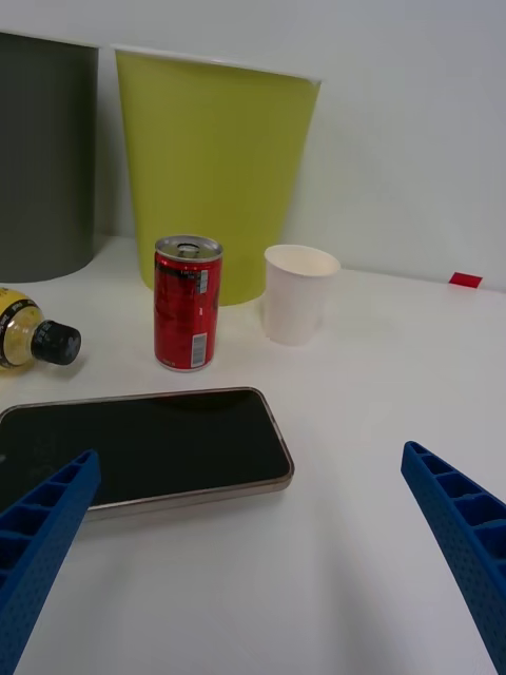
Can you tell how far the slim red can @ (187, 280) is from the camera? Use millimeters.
It's about 303 millimeters away.
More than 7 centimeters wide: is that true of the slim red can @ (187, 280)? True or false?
False
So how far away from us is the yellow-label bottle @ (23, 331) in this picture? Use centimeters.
30.4 centimeters from the camera.
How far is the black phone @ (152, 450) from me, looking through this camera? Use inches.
I'd say 9.2 inches.
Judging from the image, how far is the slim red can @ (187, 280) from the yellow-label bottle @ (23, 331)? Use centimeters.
12.7 centimeters
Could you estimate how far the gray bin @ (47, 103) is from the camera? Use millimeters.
Around 366 millimeters.
